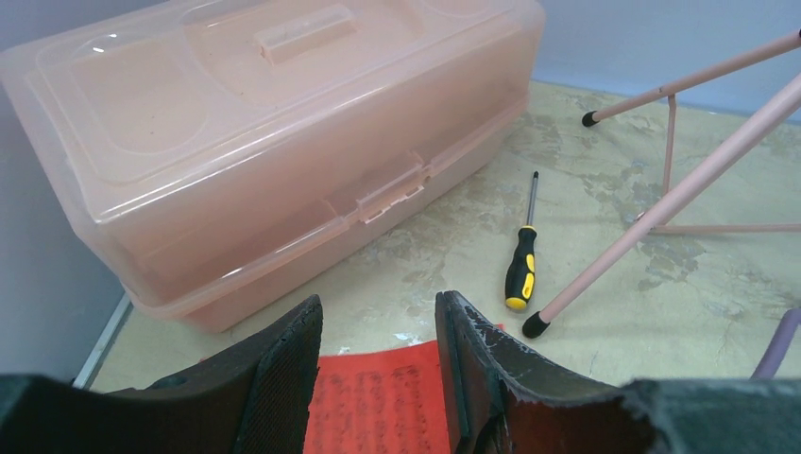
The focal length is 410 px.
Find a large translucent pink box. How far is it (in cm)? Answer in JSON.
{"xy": [251, 128], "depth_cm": 26.5}
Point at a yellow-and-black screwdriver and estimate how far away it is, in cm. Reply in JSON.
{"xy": [521, 278], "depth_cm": 42.1}
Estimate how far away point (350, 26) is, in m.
0.330
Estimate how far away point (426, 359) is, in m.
0.399
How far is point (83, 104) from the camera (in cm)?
25.9
